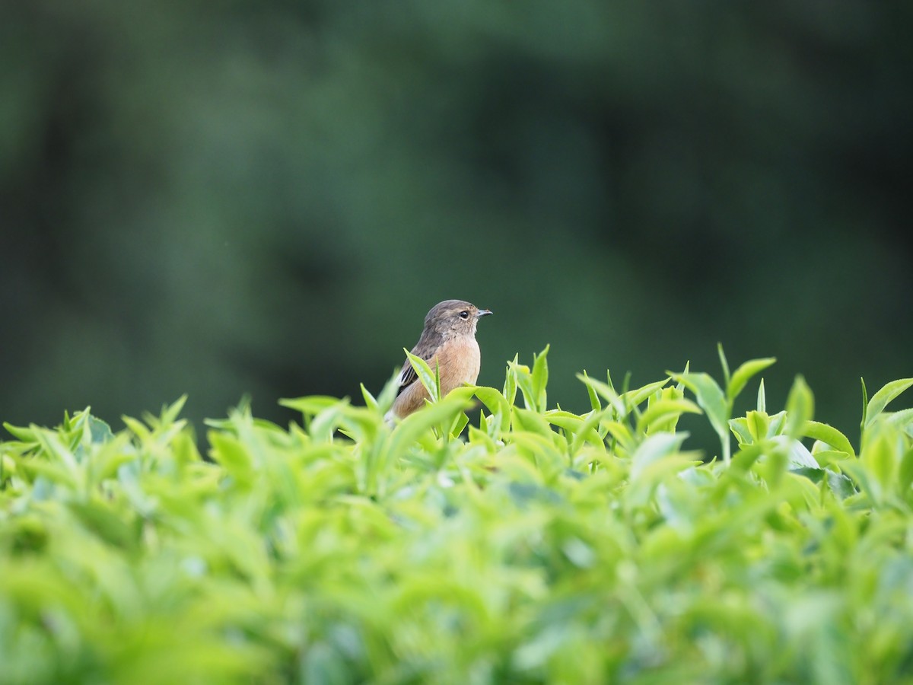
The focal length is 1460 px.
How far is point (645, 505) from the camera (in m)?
0.560
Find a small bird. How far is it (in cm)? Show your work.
Pixel: (441, 352)
Endpoints: (392, 422), (473, 304)
Span in the image = √((473 - 392)² + (422 - 304)²) = 143 px
Physical span ≈ 10.5 cm
Depth = focal length · physical span / span in the image = 1460 · 10.5 / 143 = 107.2 cm
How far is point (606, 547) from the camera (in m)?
0.527
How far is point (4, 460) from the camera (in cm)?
60.0
